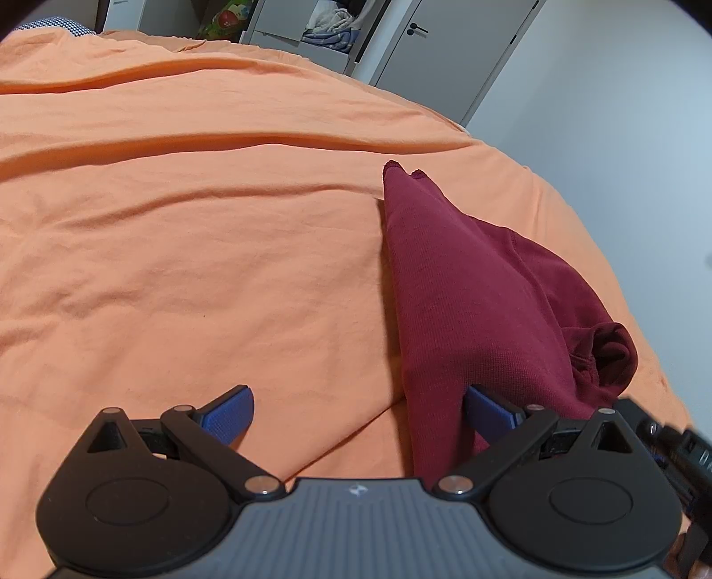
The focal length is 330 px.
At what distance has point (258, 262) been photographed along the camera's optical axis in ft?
0.653

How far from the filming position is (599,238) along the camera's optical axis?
1.430m

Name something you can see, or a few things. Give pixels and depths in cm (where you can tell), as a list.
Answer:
- dark red garment (467, 285)
- orange bedsheet (186, 249): 18.2 cm

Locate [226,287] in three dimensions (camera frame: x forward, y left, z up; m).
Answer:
(0.178, 0.074, 0.012)

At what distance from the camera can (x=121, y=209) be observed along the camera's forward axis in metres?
0.174

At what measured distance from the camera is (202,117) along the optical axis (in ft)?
0.933

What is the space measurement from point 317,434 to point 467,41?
2903mm

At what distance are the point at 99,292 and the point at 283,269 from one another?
0.376 ft

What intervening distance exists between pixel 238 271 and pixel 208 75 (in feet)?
1.370

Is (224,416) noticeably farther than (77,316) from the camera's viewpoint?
No

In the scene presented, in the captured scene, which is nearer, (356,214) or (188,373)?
(188,373)

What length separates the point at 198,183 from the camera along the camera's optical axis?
8.41 inches

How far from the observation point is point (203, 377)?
14.0cm

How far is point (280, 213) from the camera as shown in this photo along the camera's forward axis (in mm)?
231

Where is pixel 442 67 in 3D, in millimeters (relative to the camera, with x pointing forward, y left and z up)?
(2089, -675, 1927)

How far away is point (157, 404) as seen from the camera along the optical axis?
0.403 feet

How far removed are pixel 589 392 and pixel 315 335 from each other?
0.636 feet

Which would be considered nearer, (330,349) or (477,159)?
(330,349)
